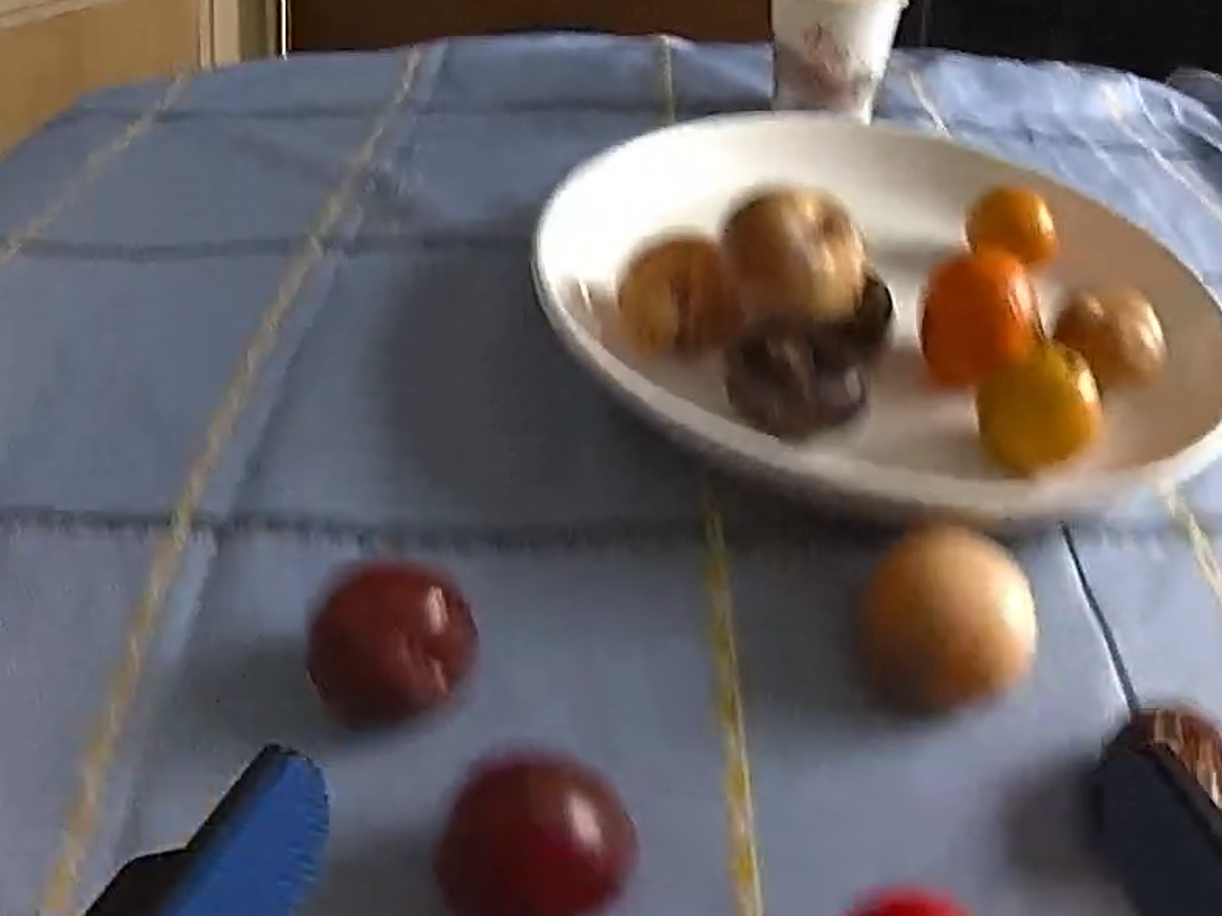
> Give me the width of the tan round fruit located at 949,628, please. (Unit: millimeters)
43
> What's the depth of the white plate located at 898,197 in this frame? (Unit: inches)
16.3
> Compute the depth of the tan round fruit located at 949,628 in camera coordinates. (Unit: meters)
0.218
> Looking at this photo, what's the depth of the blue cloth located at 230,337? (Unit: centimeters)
32.1
